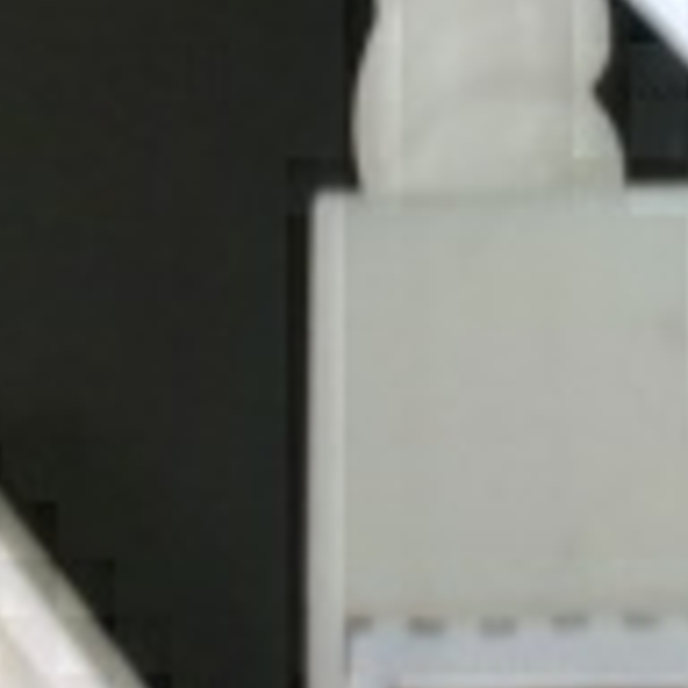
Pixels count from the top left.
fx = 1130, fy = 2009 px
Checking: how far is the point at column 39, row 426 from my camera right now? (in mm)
The camera is 261 mm from the point at column 39, row 426.
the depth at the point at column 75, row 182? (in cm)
Roughly 26.5 cm.
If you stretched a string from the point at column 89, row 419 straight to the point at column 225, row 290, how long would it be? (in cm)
Close to 3.3 cm.
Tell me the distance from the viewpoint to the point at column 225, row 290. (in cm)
About 26.4 cm from the camera.
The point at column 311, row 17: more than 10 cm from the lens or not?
yes
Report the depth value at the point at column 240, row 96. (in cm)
Looks like 26.7 cm.
